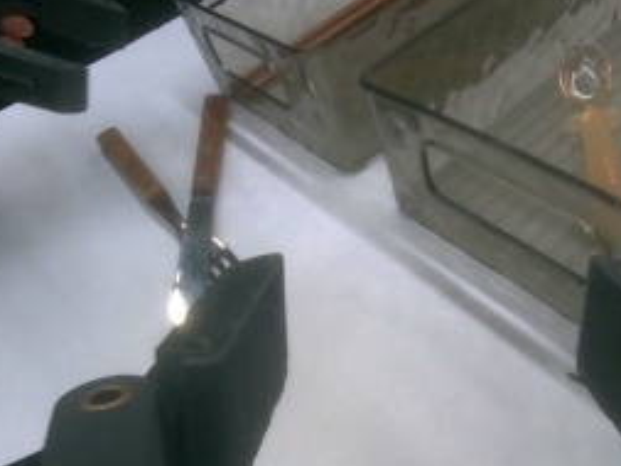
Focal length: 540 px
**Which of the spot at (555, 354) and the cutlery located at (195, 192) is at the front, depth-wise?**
spot at (555, 354)

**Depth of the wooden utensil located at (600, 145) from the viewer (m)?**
0.242

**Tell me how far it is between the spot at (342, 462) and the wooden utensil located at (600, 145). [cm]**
18.7

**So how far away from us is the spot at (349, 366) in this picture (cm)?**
22.2

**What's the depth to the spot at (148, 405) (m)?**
0.066

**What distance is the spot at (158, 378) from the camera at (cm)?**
7.0

